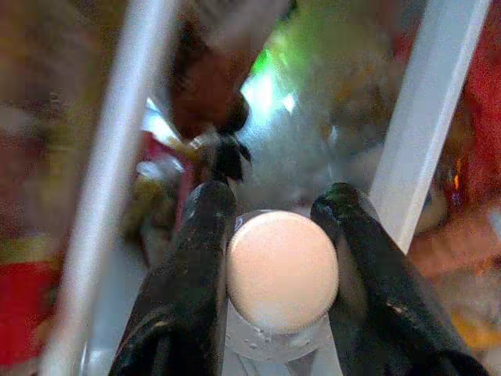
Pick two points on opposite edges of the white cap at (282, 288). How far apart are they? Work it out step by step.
Actual size ≈ 2.7 cm
Edges: (282, 211), (282, 333)
Size in pixels = 333 - 211 = 122 px
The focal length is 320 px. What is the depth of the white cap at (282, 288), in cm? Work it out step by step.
Distance = focal length · actual size / size in pixels = 320 · 2.7 / 122 = 7.1 cm
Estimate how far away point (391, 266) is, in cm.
6.3
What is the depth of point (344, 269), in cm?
7.2
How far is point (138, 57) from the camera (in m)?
0.136
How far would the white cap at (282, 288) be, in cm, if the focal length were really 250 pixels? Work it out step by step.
Distance = focal length · actual size / size in pixels = 250 · 2.7 / 122 = 5.5 cm
